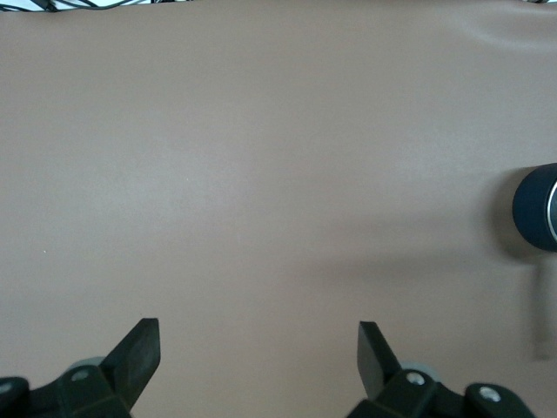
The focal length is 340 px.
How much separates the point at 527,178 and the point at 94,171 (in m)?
0.76

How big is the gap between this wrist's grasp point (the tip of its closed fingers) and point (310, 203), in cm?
44.9

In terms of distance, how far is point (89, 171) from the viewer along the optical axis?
595 millimetres

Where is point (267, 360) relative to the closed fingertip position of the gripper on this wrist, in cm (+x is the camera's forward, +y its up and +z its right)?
(44.0, -20.4, -1.4)

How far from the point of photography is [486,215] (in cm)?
60.7

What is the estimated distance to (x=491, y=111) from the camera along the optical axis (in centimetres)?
60.3

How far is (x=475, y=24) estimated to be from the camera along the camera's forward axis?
59.8 centimetres

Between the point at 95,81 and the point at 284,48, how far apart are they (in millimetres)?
339

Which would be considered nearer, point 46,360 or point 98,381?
point 98,381

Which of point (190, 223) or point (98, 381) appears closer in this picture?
point (98, 381)

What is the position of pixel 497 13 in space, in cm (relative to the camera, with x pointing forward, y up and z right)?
(59.8, 35.6, 38.6)

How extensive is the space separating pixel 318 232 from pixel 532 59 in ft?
1.62

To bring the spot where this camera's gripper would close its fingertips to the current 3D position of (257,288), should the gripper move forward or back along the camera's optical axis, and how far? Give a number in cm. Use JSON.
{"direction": "forward", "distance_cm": 43.9}

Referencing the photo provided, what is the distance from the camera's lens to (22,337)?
1.969 feet

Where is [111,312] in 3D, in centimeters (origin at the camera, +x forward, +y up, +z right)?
(60.1, -17.8, -30.4)

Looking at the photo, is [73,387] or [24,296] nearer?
[73,387]

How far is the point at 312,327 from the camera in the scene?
1.983 feet

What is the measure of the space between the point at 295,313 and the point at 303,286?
5.1 cm

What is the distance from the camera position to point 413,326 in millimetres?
606

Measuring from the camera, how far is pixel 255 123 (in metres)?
0.60

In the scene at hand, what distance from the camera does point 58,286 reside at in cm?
59.9

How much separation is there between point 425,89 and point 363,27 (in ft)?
0.51

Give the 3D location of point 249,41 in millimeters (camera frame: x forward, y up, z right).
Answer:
(593, 303, -56)

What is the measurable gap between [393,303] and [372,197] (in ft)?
0.64

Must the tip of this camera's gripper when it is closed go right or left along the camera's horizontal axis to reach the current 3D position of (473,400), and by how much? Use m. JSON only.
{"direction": "right", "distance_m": 0.065}
